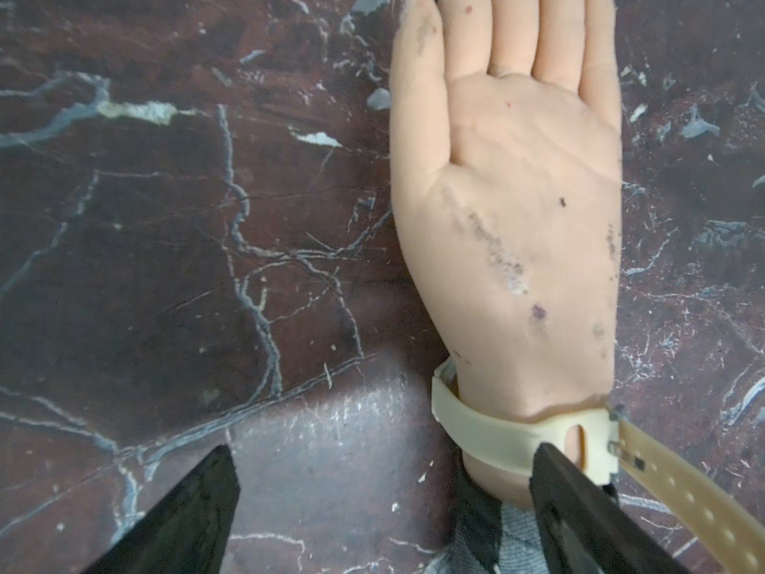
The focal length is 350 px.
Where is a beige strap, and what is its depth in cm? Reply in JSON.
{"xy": [738, 540], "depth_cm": 6.9}
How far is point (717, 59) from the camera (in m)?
0.17
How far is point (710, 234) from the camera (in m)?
0.18
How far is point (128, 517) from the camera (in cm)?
11.6
